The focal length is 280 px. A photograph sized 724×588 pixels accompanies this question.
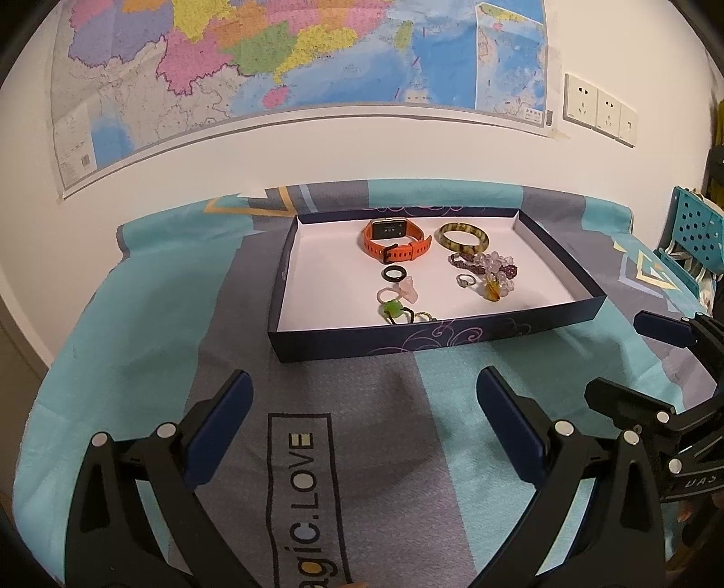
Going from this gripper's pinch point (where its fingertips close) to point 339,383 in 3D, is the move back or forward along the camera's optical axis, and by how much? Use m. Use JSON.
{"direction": "forward", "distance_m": 0.048}

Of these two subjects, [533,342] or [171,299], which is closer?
[533,342]

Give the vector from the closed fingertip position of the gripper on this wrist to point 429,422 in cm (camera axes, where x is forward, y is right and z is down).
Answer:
(2.3, 4.0, 4.5)

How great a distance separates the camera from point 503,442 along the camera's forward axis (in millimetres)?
80

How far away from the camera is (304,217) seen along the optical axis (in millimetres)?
315

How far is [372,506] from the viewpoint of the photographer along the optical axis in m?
0.115

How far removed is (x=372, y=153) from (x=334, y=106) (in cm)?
8.6

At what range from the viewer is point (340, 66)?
270 mm

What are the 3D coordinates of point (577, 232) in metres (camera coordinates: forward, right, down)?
(0.345, 0.345, -0.097)

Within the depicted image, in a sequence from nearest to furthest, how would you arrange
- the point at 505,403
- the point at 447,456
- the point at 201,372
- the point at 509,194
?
the point at 505,403 → the point at 447,456 → the point at 201,372 → the point at 509,194

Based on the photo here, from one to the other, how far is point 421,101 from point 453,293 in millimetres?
268

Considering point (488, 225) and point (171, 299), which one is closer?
point (171, 299)

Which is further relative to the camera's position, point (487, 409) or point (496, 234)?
point (496, 234)

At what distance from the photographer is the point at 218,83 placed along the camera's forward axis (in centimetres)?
25.7

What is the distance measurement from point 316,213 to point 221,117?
0.675 feet

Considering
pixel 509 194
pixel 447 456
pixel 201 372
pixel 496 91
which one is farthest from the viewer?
pixel 509 194

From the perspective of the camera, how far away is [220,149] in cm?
31.9

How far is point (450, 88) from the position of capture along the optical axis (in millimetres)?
295

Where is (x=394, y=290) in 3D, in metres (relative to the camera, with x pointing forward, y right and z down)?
(0.246, 0.027, -0.002)

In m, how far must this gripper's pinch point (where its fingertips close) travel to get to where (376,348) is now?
0.059

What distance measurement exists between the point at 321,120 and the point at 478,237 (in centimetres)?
25.5

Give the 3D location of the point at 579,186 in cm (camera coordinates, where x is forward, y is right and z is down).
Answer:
(38.7, 41.5, -20.4)

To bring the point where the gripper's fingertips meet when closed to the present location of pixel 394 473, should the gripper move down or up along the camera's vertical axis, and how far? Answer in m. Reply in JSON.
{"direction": "down", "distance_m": 0.066}

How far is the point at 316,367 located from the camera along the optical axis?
0.188m

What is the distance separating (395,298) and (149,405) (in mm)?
223

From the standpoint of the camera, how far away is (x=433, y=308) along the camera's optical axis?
0.229 metres

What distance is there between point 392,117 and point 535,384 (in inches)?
13.81
